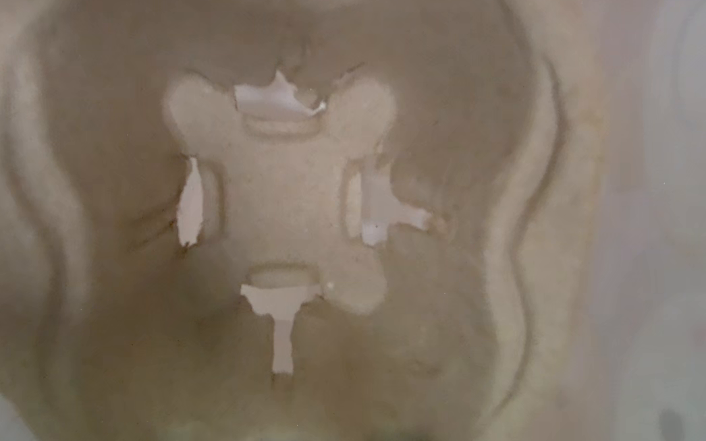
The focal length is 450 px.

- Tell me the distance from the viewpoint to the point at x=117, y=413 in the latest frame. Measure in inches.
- 3.6 inches.
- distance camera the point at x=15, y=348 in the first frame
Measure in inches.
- 3.0 inches.
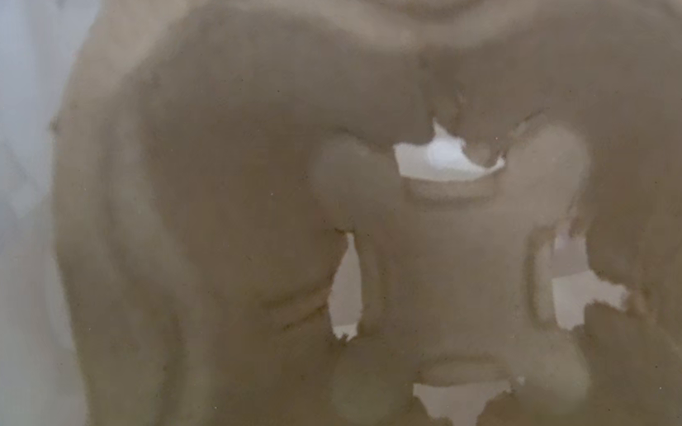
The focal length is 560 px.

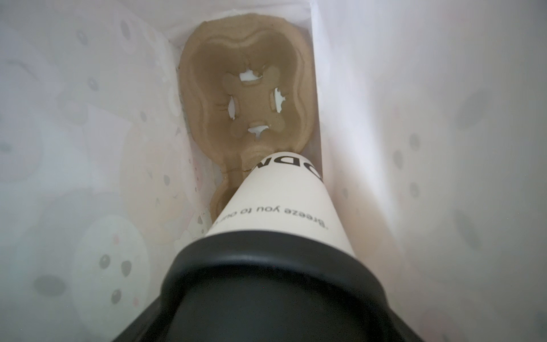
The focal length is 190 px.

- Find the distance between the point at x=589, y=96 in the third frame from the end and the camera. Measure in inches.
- 3.2 inches.
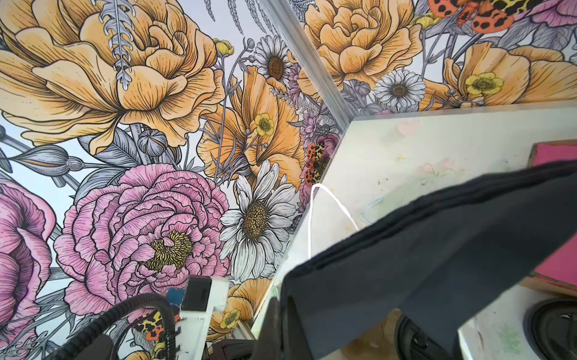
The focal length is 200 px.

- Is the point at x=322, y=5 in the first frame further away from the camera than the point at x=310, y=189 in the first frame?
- Nope.
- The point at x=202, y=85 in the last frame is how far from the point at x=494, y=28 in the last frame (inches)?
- 21.1 inches.
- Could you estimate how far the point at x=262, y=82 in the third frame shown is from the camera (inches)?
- 7.1 inches.
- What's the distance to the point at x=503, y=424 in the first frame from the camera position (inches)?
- 3.7 inches.
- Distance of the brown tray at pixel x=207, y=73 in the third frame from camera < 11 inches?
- Yep.
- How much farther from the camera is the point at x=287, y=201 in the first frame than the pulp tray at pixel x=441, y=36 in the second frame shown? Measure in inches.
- 1.1 inches.
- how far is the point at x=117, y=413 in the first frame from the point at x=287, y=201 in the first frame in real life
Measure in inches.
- 2.3 inches.
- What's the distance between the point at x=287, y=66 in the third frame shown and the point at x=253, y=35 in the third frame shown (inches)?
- 1.4 inches.
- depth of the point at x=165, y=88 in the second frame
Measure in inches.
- 3.6 inches.
